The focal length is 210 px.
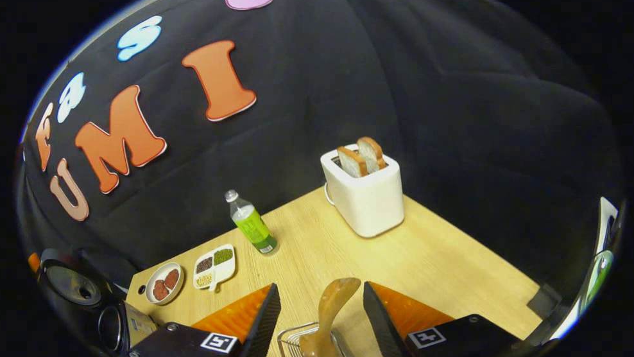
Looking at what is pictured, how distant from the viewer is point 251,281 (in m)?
0.42

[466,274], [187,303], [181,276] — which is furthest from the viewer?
[181,276]

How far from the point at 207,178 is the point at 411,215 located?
62.6 cm

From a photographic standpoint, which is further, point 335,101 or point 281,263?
point 335,101

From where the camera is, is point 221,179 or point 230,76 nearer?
point 230,76

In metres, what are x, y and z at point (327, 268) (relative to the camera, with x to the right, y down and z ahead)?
(0.023, 0.211, 0.396)

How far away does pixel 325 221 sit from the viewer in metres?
0.54

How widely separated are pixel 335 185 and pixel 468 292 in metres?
0.37

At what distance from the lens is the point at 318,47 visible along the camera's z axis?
580 mm

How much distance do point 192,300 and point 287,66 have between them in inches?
33.20

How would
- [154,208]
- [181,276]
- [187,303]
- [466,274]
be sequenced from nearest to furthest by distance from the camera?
[466,274] < [187,303] < [181,276] < [154,208]

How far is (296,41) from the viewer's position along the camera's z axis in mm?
548

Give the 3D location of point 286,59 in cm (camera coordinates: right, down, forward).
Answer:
(-9.6, -44.2, 56.6)

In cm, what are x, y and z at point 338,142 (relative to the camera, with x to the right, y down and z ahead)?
(7.8, -15.0, 74.1)

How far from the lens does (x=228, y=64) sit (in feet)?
1.67

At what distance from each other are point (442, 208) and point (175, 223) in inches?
41.76

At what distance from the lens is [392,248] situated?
15.09 inches

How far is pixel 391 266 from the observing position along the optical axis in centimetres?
34.6

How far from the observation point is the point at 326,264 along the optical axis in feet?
1.33

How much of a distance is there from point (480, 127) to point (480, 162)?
132 millimetres

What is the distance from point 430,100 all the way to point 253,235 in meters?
0.72

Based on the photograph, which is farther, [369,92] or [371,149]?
[369,92]

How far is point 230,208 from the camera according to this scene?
441 millimetres
